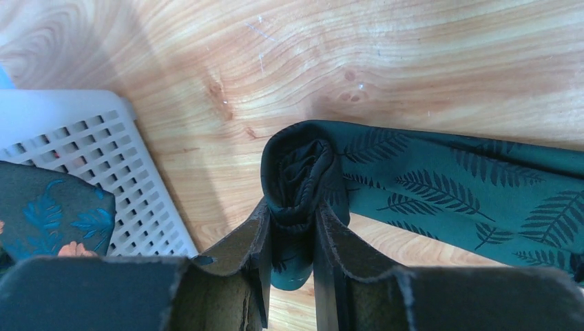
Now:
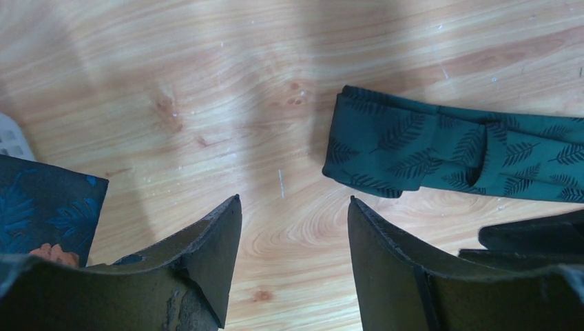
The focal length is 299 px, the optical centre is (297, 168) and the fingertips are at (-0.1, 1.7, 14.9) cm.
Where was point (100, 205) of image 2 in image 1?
[111, 212]
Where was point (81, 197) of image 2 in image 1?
[95, 207]
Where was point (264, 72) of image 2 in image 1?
[311, 56]
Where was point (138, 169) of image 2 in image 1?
[204, 150]
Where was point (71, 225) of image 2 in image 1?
[91, 228]
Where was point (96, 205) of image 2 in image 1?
[108, 214]
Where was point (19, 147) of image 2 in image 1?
[122, 124]
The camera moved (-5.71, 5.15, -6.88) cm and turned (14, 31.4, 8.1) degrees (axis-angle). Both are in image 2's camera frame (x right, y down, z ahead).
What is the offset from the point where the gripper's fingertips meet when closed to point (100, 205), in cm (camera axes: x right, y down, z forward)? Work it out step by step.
Match in image 1: (111, 212)
Lens distortion: small
Corrected for the turn = (111, 212) rotated by (-14, -31.4, -8.1) degrees = (-339, 456)
Shift in x = -339 - 100 = -439 px
Pixels from centre = -339 - 297 = -636 px
Depth = (focal length * move right - pixels from centre * move ahead) / shift = (299 * (-5.71) - (-636) * (-6.88)) / (-439) = (-1707.29 - 4375.68) / (-439) = -6082.97 / (-439) = 13.9 cm
Right of the camera = (x - centre x) * depth / focal length = (100 - 297) * 13.9 / 299 = -9.2 cm
Down from the camera = (y - centre y) * depth / focal length = (205 - 168) * 13.9 / 299 = 1.7 cm
Offset = (right, down, depth) - fingertips = (-9.2, 1.7, 13.9) - (-0.1, 1.7, 14.9) = (-9.1, 0.0, -1.0) cm
Would closing now pinch that exact spot? no
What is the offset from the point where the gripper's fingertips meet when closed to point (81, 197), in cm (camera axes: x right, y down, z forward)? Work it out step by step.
Match in image 1: (95, 207)
Lens distortion: small
Corrected for the turn = (95, 207) rotated by (-14, -31.4, -8.1) degrees = (-408, 464)
Shift in x = -408 - 81 = -489 px
Pixels from centre = -408 - 297 = -705 px
Depth = (focal length * move right - pixels from centre * move ahead) / shift = (299 * (-5.71) - (-705) * (-6.88)) / (-489) = (-1707.29 - 4850.4) / (-489) = -6557.69 / (-489) = 13.4 cm
Right of the camera = (x - centre x) * depth / focal length = (81 - 297) * 13.4 / 299 = -9.7 cm
Down from the camera = (y - centre y) * depth / focal length = (197 - 168) * 13.4 / 299 = 1.3 cm
Offset = (right, down, depth) - fingertips = (-9.7, 1.3, 13.4) - (-0.1, 1.7, 14.9) = (-9.6, -0.4, -1.5) cm
Would closing now pinch that exact spot? no
